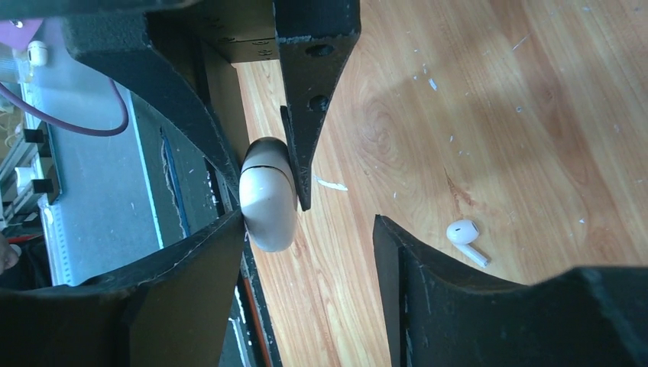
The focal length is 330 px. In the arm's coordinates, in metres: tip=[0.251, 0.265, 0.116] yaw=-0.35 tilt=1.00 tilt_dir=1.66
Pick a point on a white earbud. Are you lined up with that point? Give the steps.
White earbud: pixel (462, 232)
Spot straight below the gripper: (393, 205)
Offset right in the picture ≈ 0.049 m
Offset up in the picture ≈ -0.014 m
Picture right, in the arm's axes = (cos(yaw), sin(yaw)) = (cos(-0.35), sin(-0.35)) = (0.939, -0.343)
Picture up, in the arm's axes = (-sin(yaw), cos(yaw)) = (0.343, 0.939)
Move = offset right * picture right + offset up * picture up = 0.049 * (0.939, -0.343) + (-0.014) * (0.343, 0.939) = (0.041, -0.030) m
New position = tip + move = (0.251, 0.265) + (0.041, -0.030) = (0.292, 0.235) m
Distance to move = sqrt(0.041^2 + (-0.030)^2) = 0.051 m
Lined up (within 0.02 m)? 0.051 >= 0.02, so no
